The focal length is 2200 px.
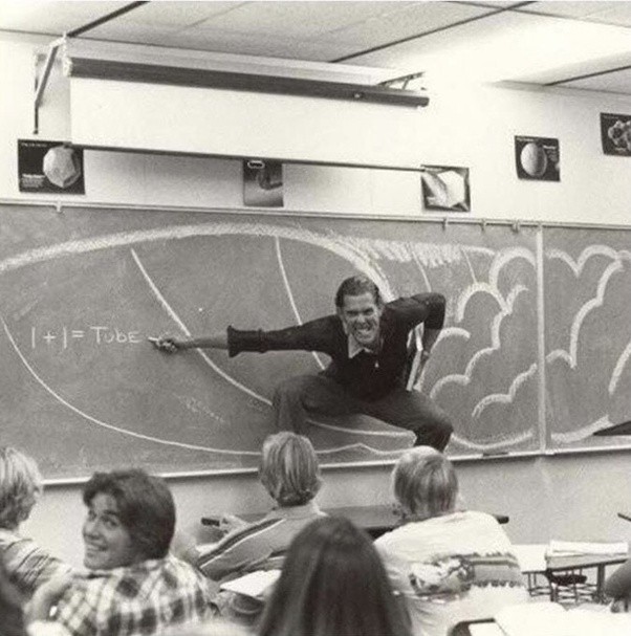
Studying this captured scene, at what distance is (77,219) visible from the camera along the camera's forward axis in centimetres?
891

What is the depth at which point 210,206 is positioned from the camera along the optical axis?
9.36 meters

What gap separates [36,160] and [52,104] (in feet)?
0.81

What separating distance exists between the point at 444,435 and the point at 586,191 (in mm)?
1933

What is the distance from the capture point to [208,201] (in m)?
9.36

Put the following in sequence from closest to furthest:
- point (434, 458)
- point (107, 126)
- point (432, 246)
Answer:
1. point (434, 458)
2. point (107, 126)
3. point (432, 246)

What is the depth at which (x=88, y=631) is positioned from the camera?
4666mm

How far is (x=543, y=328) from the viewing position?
10.8 meters

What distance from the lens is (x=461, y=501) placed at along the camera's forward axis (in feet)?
22.3

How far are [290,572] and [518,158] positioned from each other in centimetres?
760

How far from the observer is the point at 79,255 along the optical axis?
892cm

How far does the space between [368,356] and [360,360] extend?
4 centimetres

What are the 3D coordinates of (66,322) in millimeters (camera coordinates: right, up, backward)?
(-1005, -17, -8878)

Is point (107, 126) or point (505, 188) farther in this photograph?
point (505, 188)

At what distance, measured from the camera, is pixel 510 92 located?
10.7m

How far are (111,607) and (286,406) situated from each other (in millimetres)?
4848

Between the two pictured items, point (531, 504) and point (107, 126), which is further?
point (531, 504)

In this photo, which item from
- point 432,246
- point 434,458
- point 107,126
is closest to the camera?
point 434,458

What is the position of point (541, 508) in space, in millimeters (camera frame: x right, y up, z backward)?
(1116, -943, -10866)

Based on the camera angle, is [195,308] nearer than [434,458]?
No

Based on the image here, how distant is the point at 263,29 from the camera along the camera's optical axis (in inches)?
344

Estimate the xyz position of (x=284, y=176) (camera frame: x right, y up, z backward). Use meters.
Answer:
(-0.14, 0.62, -9.66)

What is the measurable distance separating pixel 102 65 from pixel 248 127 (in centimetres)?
83
